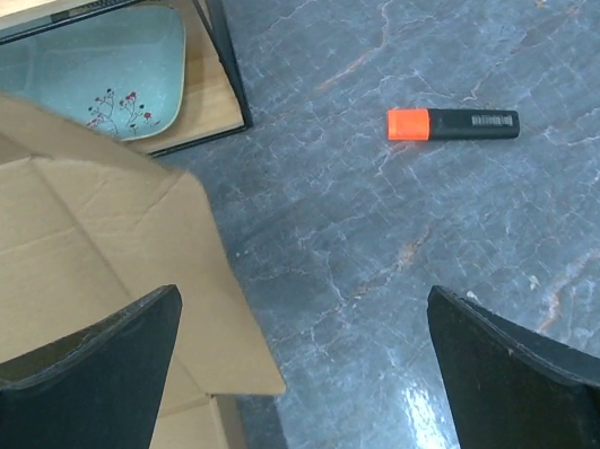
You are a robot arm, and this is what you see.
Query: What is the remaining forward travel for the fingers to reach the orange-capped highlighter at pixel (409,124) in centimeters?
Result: 22.0 cm
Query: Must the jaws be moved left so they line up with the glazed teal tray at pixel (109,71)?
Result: Yes
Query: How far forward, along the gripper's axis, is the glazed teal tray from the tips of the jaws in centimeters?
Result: 28.3 cm
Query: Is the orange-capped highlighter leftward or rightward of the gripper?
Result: Right
